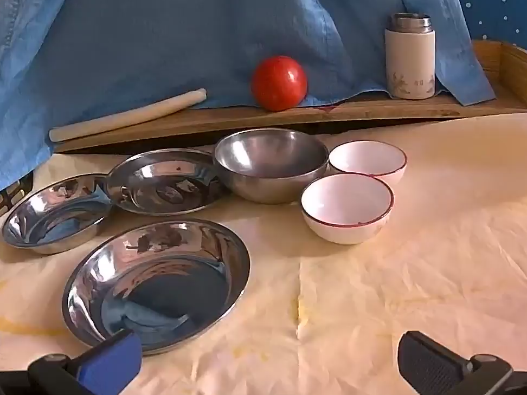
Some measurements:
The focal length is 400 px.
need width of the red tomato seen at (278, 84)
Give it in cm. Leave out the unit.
6.9
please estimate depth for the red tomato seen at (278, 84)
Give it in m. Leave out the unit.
0.462
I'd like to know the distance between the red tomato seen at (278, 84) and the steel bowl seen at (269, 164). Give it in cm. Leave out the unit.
10.1
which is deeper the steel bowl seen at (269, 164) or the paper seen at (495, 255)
steel bowl
